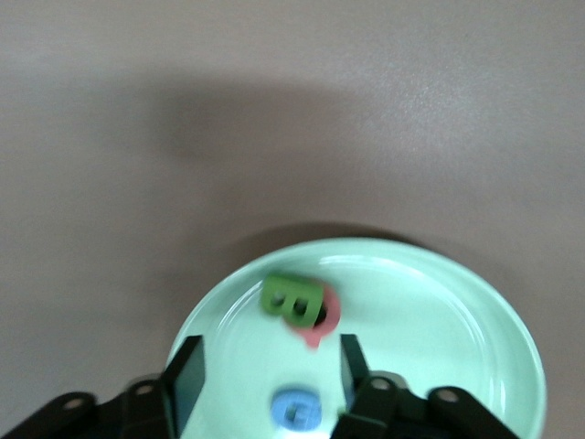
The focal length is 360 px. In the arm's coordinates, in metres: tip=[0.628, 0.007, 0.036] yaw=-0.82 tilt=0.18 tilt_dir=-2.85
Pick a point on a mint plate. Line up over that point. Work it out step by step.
Mint plate: at (439, 321)
Where the gripper would land: (280, 305)
Offset right in the picture ≈ 0.088 m
Offset up in the picture ≈ -0.005 m
Picture right, in the arm's axes = (cos(yaw), sin(yaw)) = (cos(-0.82), sin(-0.82)) = (0.682, -0.731)
Picture up, in the arm's axes = (-sin(yaw), cos(yaw)) = (0.731, 0.682)
Move = offset right × picture right + offset up × picture up = 0.088 × (0.682, -0.731) + (-0.005) × (0.731, 0.682) = (0.056, -0.068) m
New position = tip + move = (0.628, 0.007) + (0.056, -0.068) = (0.684, -0.061) m
Distance to move = √(0.056² + (-0.068)²) = 0.088 m
Lined up before moving (within 0.02 m)? 0.088 ≥ 0.02, so no
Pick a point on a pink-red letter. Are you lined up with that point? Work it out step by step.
Pink-red letter: at (329, 315)
Where the gripper would land: (280, 305)
Offset right in the picture ≈ 0.028 m
Offset up in the picture ≈ 0.000 m
Picture right, in the arm's axes = (cos(yaw), sin(yaw)) = (cos(-0.82), sin(-0.82)) = (0.682, -0.731)
Picture up, in the arm's axes = (-sin(yaw), cos(yaw)) = (0.731, 0.682)
Move = offset right × picture right + offset up × picture up = 0.028 × (0.682, -0.731) + 0.000 × (0.731, 0.682) = (0.019, -0.020) m
New position = tip + move = (0.628, 0.007) + (0.019, -0.020) = (0.647, -0.013) m
Distance to move = √(0.019² + (-0.020)²) = 0.028 m
Lined up (within 0.02 m)? 0.028 ≥ 0.02, so no
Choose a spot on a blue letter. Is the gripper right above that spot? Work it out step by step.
Blue letter: at (296, 408)
Where the gripper would land: (280, 305)
Offset right in the picture ≈ 0.009 m
Offset up in the picture ≈ -0.066 m
Picture right, in the arm's axes = (cos(yaw), sin(yaw)) = (cos(-0.82), sin(-0.82)) = (0.682, -0.731)
Picture up, in the arm's axes = (-sin(yaw), cos(yaw)) = (0.731, 0.682)
Move = offset right × picture right + offset up × picture up = 0.009 × (0.682, -0.731) + (-0.066) × (0.731, 0.682) = (-0.042, -0.052) m
New position = tip + move = (0.628, 0.007) + (-0.042, -0.052) = (0.586, -0.045) m
Distance to move = √((-0.042)² + (-0.052)²) = 0.067 m
Lined up (within 0.02 m)? 0.067 ≥ 0.02, so no
